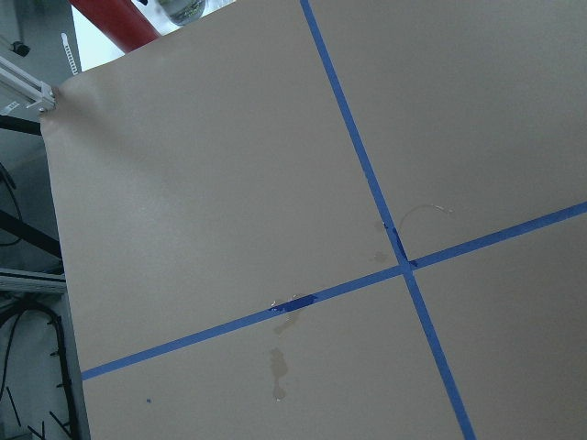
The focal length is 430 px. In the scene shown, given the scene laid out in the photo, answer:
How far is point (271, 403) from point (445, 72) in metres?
0.403

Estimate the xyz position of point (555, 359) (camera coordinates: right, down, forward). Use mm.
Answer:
(239, 126, 389)

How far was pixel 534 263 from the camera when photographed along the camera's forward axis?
40.9 cm

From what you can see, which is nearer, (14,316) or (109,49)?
(109,49)

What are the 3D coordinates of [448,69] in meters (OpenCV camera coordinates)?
(0.171, -0.169, 0.470)

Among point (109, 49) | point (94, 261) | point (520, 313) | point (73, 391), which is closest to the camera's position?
point (520, 313)

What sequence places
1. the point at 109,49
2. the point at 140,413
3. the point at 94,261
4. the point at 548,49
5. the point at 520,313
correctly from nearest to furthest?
the point at 520,313 < the point at 548,49 < the point at 140,413 < the point at 94,261 < the point at 109,49

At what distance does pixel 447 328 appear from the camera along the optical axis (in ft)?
1.369

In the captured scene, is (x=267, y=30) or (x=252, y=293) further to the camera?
(x=267, y=30)

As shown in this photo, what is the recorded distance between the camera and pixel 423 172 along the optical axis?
0.454 meters

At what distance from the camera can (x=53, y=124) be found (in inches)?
23.40

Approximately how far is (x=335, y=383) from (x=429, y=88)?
0.332 m

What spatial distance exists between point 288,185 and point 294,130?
2.65 inches

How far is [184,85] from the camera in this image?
553mm

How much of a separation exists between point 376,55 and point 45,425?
4.910ft

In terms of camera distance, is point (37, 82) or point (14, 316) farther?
point (14, 316)

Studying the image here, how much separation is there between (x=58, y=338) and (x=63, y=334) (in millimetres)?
21

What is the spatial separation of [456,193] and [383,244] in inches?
3.56

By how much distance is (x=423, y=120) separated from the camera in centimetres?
46.6

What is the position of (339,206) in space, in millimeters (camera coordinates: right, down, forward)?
(50, -17, 470)

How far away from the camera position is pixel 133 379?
1.604 ft

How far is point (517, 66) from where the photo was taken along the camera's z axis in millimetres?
451

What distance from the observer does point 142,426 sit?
0.475 meters
